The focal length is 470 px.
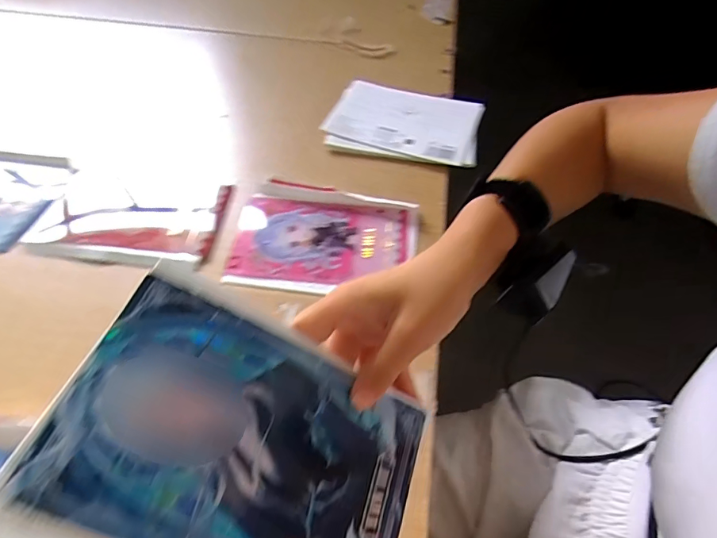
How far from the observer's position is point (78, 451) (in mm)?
194

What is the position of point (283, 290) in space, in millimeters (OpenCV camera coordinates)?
(-70, 20, 439)

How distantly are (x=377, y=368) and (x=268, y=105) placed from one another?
0.713 m

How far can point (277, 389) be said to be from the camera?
244 mm

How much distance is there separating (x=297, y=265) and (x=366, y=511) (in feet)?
0.841

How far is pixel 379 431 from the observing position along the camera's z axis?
0.863 feet

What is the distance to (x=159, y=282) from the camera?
237 mm

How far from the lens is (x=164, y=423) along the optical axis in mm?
212

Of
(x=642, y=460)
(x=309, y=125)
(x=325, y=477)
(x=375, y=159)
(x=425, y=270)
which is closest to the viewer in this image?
(x=325, y=477)

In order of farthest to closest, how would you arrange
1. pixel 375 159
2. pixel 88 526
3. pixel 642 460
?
pixel 375 159 > pixel 642 460 > pixel 88 526

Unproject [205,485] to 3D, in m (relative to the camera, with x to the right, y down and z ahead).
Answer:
(-0.068, 0.096, 0.210)

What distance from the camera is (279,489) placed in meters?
0.226

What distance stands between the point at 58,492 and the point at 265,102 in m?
0.773

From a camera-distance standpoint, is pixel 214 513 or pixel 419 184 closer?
pixel 214 513

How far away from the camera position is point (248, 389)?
23.6 cm

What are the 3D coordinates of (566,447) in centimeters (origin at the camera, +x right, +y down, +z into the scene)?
(21.1, 18.1, 47.7)

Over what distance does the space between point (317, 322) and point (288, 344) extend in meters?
0.020

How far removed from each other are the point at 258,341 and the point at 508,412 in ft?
1.156

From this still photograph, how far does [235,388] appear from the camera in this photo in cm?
23.3

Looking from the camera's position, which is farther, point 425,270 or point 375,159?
point 375,159

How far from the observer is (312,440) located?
0.243 m

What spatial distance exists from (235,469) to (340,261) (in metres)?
0.265

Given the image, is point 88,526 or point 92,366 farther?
point 92,366
